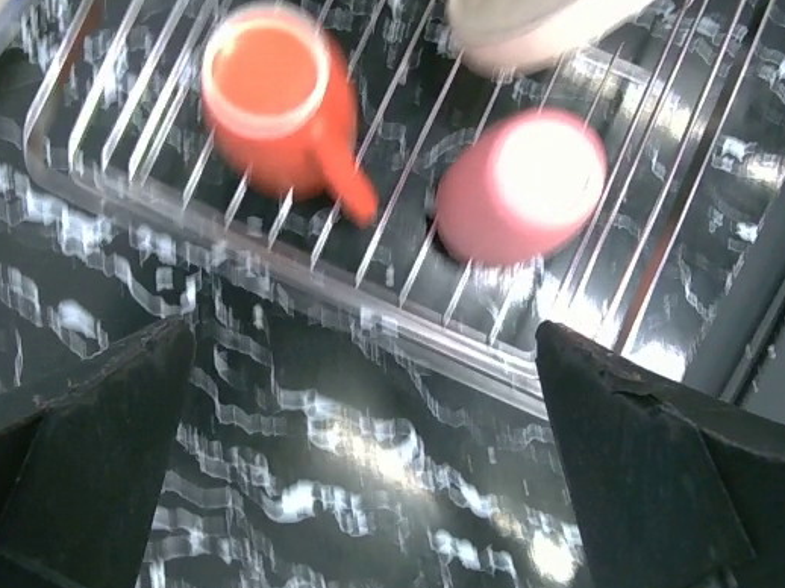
**Would shifting the smooth round salmon-pink cup at (520, 193) a little to the right in the picture bring it closer to the orange-red cup at (278, 91) there?**
no

**With the origin at the orange-red cup at (278, 91) and x increasing to the left in the image, is the smooth round salmon-pink cup at (520, 193)'s x coordinate positive or negative?**
negative

